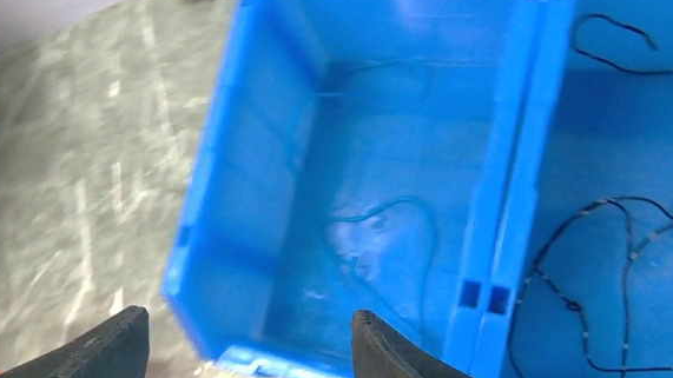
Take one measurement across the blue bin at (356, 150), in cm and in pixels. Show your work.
Real size: about 15.1 cm
Opposite edges: (208, 120), (504, 200)
Apparent size = sqrt((504 - 208)^2 + (200 - 120)^2) = 307 px
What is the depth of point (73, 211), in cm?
45.1
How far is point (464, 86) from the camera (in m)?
0.328
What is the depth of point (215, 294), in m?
0.292
